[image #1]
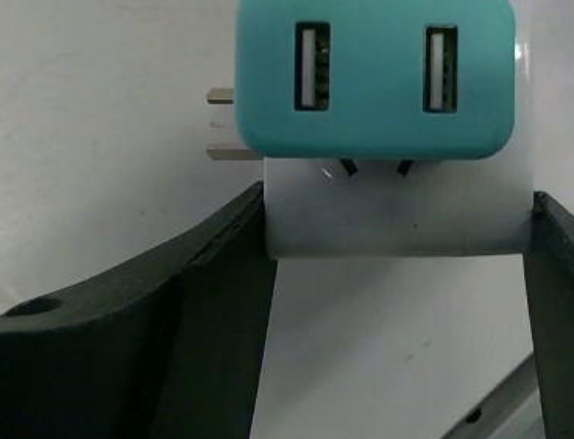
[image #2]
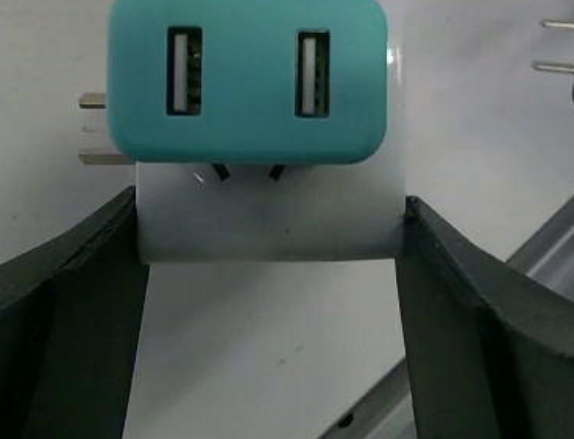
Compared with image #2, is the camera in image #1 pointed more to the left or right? left
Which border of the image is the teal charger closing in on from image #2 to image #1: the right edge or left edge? right edge
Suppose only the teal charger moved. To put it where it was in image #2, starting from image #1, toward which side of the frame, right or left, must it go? left
